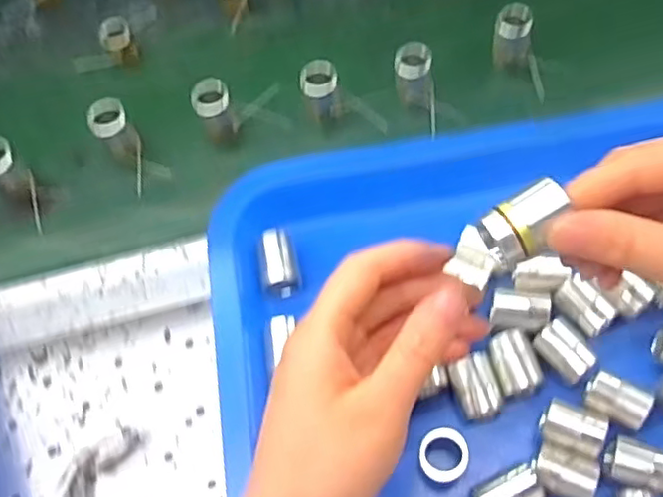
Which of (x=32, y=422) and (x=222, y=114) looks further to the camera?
(x=222, y=114)

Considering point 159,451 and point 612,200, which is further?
point 159,451

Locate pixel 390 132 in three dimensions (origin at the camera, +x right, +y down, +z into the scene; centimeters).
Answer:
(4.0, -7.4, 41.5)

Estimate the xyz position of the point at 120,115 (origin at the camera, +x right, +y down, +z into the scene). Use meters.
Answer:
(-0.129, -0.080, 0.416)

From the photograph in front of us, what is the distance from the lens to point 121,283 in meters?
0.382

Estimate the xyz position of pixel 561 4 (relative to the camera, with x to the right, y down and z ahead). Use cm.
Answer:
(16.7, -17.6, 45.5)

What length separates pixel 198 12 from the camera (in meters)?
0.490

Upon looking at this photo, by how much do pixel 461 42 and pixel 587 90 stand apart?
95mm

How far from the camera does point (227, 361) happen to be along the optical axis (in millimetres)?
316

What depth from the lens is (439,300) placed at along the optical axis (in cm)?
21.9

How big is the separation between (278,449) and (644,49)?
0.381 m

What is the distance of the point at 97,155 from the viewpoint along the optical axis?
43.4 cm

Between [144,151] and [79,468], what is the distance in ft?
0.647

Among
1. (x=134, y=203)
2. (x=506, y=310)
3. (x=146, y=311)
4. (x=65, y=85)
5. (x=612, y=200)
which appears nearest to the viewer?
(x=612, y=200)

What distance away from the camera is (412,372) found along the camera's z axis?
214mm

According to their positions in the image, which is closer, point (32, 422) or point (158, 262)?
point (32, 422)

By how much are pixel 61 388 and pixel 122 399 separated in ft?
0.117

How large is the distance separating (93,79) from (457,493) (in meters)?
0.367

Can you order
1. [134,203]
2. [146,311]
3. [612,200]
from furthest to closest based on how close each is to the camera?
[134,203] → [146,311] → [612,200]

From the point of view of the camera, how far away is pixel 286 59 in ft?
1.483

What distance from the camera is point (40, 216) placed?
41.3cm

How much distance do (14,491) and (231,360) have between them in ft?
0.438

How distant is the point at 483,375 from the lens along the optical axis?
308 mm
